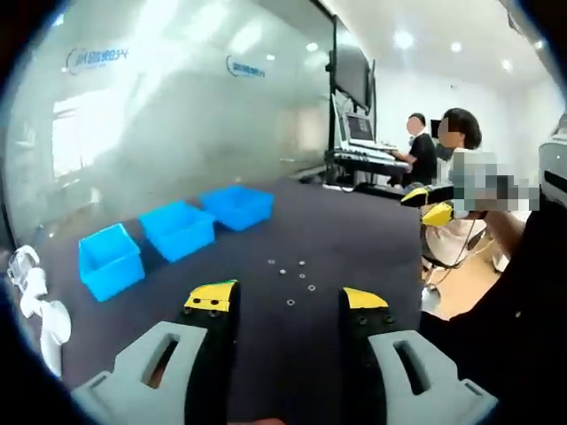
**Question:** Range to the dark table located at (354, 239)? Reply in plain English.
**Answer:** Its depth is about 14.4 inches.

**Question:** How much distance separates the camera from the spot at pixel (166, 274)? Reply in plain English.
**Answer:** The spot at pixel (166, 274) sits about 9.6 inches away.

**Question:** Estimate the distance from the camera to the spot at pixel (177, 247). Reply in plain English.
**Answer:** I'd say 10.9 inches.

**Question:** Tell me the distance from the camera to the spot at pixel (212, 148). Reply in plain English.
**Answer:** Approximately 25.9 inches.

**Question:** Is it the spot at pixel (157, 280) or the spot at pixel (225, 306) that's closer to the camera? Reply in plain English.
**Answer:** Looks like the spot at pixel (225, 306).

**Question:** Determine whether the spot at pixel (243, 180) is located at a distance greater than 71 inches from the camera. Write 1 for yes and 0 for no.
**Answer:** 0

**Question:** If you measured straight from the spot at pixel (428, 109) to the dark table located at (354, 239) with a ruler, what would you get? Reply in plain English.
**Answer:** Close to 141.6 inches.

